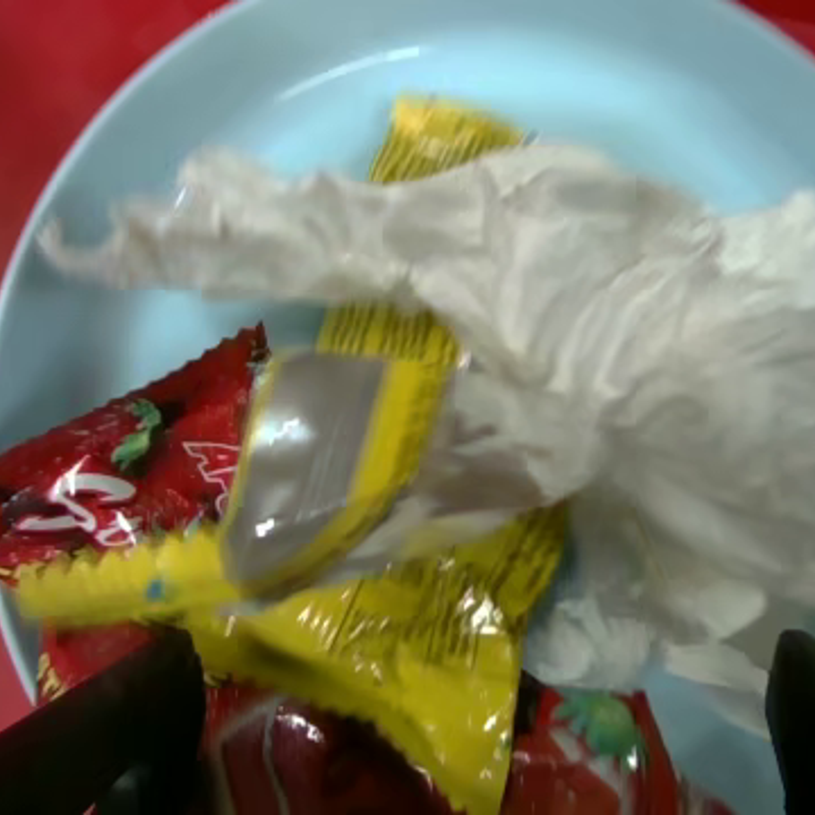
What advance is still needed to bring the fingertips level with the plate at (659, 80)? Report lengths in cm. Number only. -> 9.5
Is the plate on the gripper's line, within 5 cm? -> No.
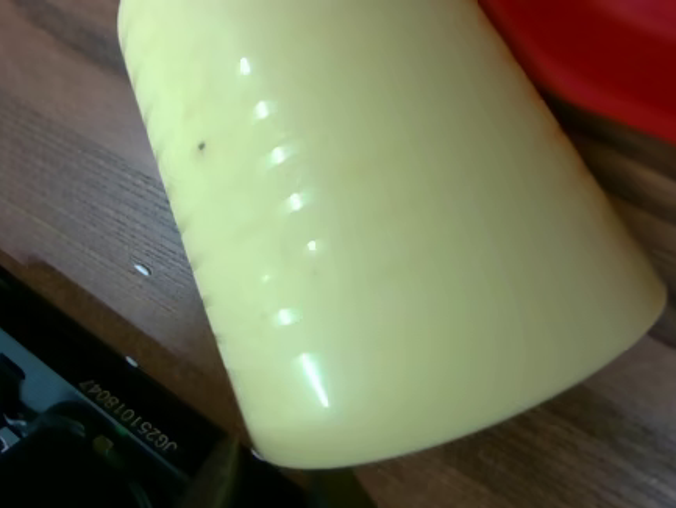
What advance is still needed to bring the fingertips level with the red tray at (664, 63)? Report lengths in cm. Number only. -> 2.5
Is the red tray on the gripper's line, within 5 cm? -> No.
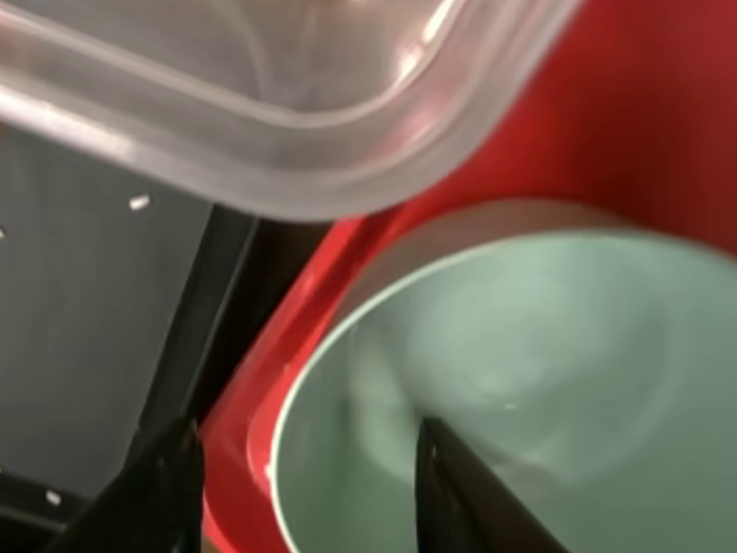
What advance is still needed to bring the fingertips level with the teal bowl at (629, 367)? Report lengths in cm. Number only. -> 7.1
Is the teal bowl on the gripper's line, within 4 cm? -> No.
